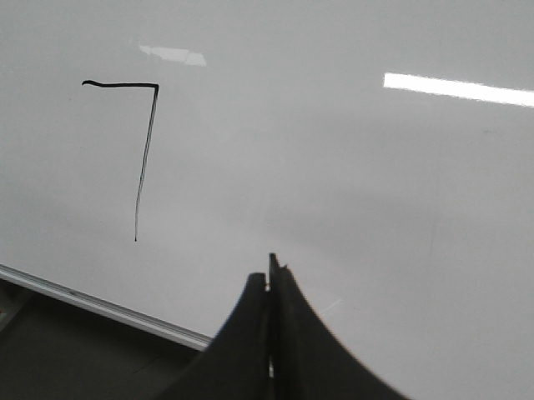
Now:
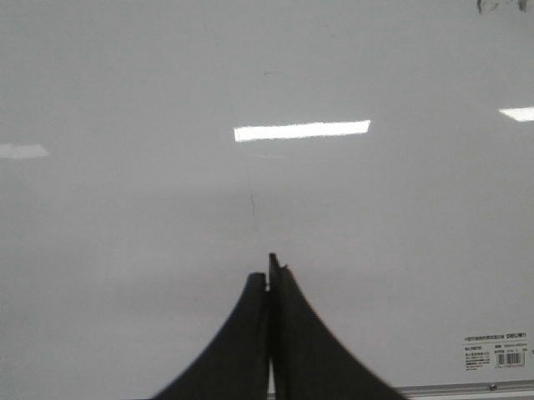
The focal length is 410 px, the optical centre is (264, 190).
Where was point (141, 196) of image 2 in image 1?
[330, 212]
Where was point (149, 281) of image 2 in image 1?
[318, 282]
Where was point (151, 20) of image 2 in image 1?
[384, 57]
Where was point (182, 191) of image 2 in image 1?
[368, 218]
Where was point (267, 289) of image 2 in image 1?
on the gripper
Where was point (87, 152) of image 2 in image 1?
[294, 163]
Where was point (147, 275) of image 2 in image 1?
[318, 277]
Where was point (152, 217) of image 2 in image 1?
[335, 232]
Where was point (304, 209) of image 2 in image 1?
[483, 270]
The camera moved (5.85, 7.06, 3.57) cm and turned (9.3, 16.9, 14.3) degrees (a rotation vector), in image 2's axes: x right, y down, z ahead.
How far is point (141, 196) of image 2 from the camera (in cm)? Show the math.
In image 1: (330, 212)
Lens distortion: small
With the camera's turn undone = (330, 212) rotated by (-9.3, -16.9, -14.3) degrees = (221, 277)
Shift in y = 277 - 196 = 81 px
Pixels from centre = 277 - 190 = 87 px
Depth = (focal length · move down - pixels from centre · move ahead) / shift = (410 · 7.06 - 87 · 3.57) / 81 = (2894.6 - 310.59) / 81 = 2584.01 / 81 = 31.9 cm
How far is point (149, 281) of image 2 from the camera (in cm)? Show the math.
In image 1: (318, 282)
Lens distortion: small
With the camera's turn undone = (318, 282) rotated by (-9.3, -16.9, -14.3) degrees = (228, 353)
Shift in x = 228 - 149 = 79 px
Pixels from centre = 228 - 264 = -36 px
Depth = (focal length · move right - pixels from centre · move ahead) / shift = (410 · 5.85 - (-36) · 3.57) / 79 = (2398.5 - (-128.52)) / 79 = 2527.02 / 79 = 32.0 cm
